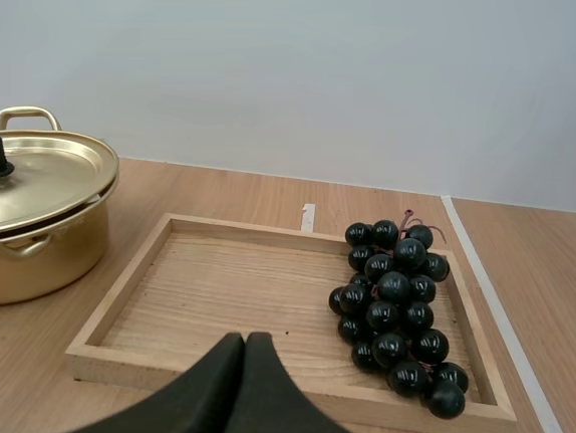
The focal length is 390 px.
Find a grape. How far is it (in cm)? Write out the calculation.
Pixel: (394, 310)
Edges: (368, 309), (396, 323)
Size in pixels = sqrt((396 - 368)^2 + (323 - 309)^2) = 31 px
Real size: about 1.8 cm
Distance from the camera = focal length * real size / size in pixels = 390 * 1.8 / 31 = 22.6 cm
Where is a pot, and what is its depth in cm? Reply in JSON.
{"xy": [28, 216], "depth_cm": 24.5}
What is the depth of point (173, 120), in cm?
45.8
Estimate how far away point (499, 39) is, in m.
0.37
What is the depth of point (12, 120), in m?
0.48
